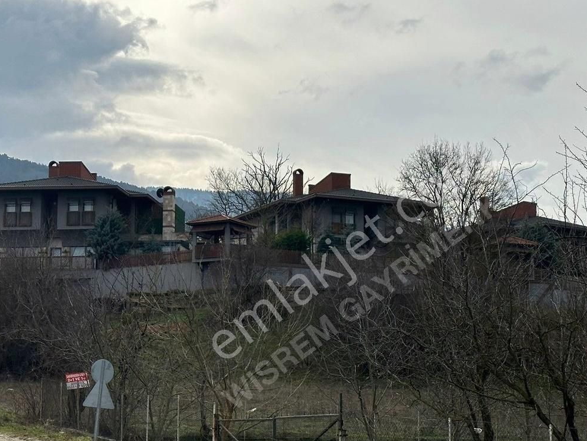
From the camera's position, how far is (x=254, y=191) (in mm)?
78407

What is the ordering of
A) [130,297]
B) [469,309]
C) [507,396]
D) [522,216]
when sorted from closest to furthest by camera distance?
[469,309] < [507,396] < [522,216] < [130,297]

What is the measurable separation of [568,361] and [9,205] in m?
60.9

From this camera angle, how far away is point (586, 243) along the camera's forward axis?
1030cm

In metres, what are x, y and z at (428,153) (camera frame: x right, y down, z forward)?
(7.24, -3.57, 45.67)

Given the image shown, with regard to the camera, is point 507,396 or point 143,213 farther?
point 143,213

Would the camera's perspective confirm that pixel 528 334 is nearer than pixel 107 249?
Yes

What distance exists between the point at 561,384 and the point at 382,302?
13130 millimetres

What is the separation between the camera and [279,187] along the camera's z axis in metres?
78.1

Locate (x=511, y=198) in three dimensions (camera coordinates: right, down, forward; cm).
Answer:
(424, -44, 1648)

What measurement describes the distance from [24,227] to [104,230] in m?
9.24

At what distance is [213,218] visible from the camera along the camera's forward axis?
5369cm

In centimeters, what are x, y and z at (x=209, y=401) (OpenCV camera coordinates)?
(-296, 637, 3022)

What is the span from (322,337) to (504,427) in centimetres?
822

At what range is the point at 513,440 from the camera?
34.0 meters

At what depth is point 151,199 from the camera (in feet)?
226

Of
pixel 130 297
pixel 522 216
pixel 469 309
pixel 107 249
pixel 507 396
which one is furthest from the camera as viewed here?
pixel 107 249

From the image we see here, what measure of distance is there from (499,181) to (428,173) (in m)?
17.2

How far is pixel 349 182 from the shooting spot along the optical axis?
65535 mm

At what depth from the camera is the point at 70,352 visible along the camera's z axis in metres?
30.2

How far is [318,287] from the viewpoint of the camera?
39.4 meters

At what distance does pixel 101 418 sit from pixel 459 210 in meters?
14.5

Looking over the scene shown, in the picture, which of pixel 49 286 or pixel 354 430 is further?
pixel 49 286
